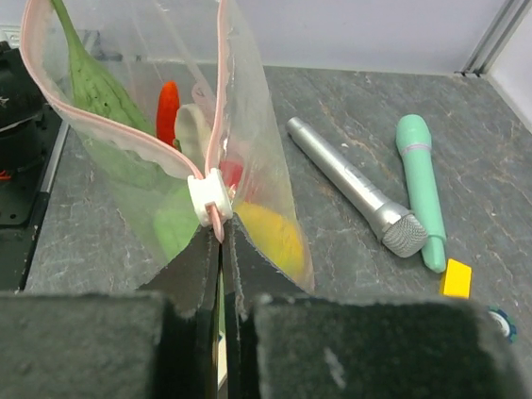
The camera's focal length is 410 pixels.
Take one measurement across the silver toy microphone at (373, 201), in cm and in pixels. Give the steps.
Actual span: about 21.3 cm
Endpoints: (307, 124), (417, 251)
Apparent span = sqrt((417 - 307)^2 + (251 - 124)^2) = 168 px
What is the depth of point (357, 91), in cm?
66.7
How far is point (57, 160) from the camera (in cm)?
50.6
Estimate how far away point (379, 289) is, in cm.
43.1
